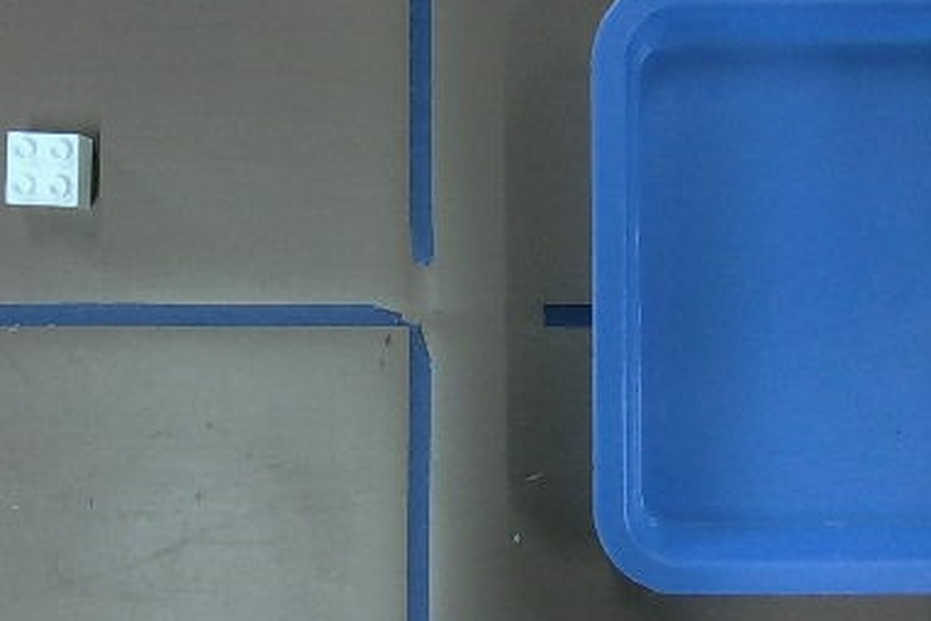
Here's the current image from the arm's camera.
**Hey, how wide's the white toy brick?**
3.6 cm

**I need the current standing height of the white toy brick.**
1.6 cm

